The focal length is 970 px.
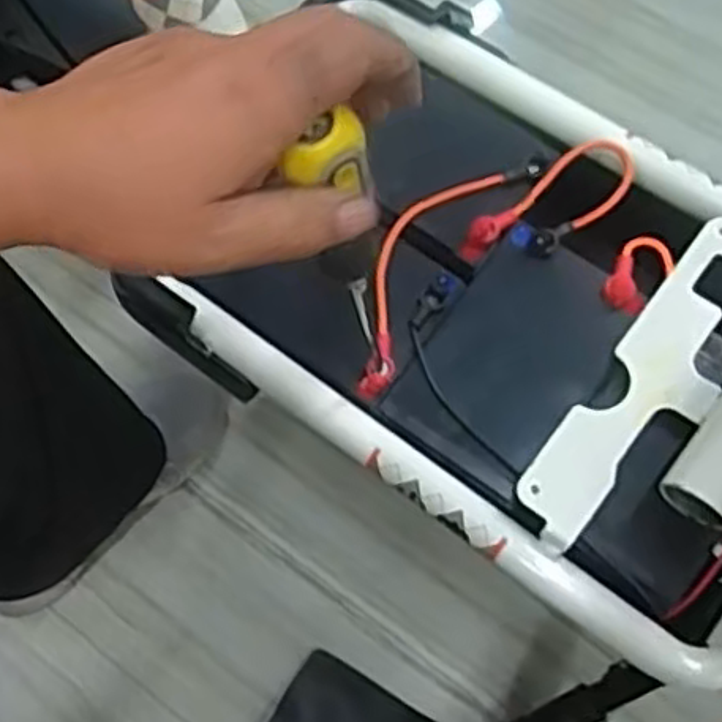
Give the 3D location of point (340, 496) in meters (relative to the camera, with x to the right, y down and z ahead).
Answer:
(-0.017, 0.114, 0.808)

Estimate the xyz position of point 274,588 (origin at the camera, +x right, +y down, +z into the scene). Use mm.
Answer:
(-69, 182, 764)

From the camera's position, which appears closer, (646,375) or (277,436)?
(646,375)

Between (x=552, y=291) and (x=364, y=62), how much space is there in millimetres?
302

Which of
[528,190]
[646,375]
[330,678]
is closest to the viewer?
[646,375]

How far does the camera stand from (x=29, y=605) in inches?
29.18

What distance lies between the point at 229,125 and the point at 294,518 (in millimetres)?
524

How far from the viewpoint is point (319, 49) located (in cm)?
31.6

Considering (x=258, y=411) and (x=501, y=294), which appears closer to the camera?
(x=501, y=294)

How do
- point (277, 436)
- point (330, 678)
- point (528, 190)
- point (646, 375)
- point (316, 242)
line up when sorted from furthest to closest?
point (277, 436) → point (330, 678) → point (528, 190) → point (646, 375) → point (316, 242)

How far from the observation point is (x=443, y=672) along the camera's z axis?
29.37 inches

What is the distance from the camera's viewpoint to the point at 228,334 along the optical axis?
578 mm

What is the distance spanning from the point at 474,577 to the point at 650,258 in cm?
32.1

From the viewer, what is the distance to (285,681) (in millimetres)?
733

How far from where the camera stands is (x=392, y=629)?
2.495 feet

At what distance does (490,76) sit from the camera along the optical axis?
0.638 meters

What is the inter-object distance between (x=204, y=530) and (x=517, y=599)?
26.1 cm

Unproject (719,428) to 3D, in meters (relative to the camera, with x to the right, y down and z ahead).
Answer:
(0.191, 0.037, 0.527)

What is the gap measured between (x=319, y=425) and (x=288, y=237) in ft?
0.845

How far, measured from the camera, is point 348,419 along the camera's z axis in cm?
56.8

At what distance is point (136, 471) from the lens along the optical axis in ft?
2.380

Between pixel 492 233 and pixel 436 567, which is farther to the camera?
pixel 436 567

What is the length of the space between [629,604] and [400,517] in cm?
30.0
